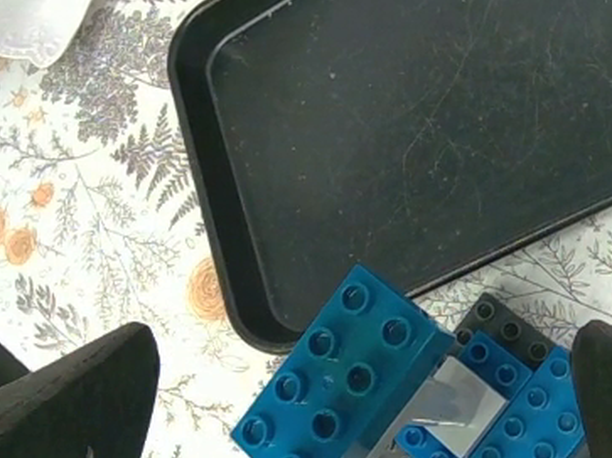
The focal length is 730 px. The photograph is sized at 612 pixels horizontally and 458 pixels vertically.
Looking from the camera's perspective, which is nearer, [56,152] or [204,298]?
[204,298]

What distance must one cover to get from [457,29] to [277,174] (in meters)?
0.13

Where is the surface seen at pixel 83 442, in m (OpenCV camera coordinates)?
(-0.034, 0.033, 0.113)

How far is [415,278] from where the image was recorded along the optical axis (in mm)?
375

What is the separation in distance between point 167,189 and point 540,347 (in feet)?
0.86

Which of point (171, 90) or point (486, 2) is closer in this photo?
point (486, 2)

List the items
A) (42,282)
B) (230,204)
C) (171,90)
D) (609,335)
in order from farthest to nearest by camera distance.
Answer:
(42,282), (171,90), (230,204), (609,335)

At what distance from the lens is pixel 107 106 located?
529mm

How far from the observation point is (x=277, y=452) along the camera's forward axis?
20.5cm

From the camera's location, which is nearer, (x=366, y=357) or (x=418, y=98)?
(x=366, y=357)

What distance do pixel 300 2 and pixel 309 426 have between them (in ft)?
1.09

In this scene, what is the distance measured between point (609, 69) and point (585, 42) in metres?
0.02

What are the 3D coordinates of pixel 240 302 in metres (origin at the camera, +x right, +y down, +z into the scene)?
(-0.035, 0.040, 0.403)

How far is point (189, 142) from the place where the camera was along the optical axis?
0.45 meters

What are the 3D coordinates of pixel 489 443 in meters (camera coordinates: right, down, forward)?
(0.079, 0.093, 0.306)

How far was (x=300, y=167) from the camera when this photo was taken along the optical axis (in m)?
0.43

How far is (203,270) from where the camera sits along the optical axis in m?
0.45

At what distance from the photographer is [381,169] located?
15.91 inches

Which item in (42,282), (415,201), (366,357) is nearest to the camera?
(366,357)

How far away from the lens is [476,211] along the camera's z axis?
0.37m

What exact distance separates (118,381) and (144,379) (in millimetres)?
13

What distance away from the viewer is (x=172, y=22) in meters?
0.52

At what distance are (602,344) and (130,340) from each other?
0.279 feet
